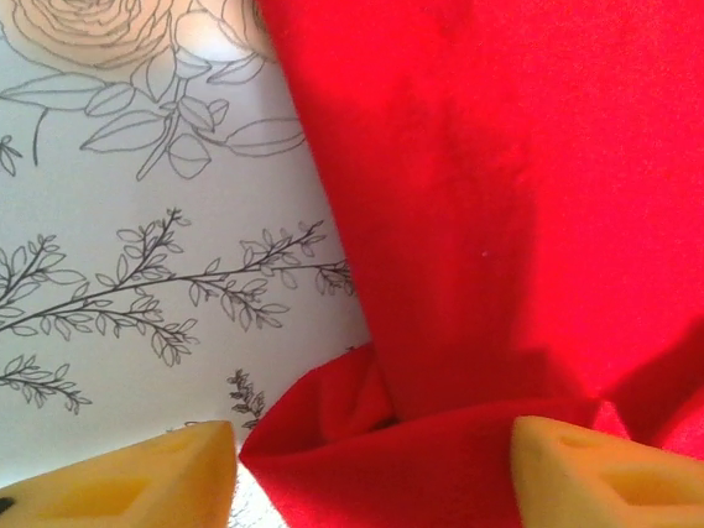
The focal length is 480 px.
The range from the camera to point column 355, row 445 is 0.094 m.
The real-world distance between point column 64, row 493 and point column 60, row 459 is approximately 0.046 m.
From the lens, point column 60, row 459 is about 0.106 m away.
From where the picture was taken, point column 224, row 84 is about 0.111 m away.
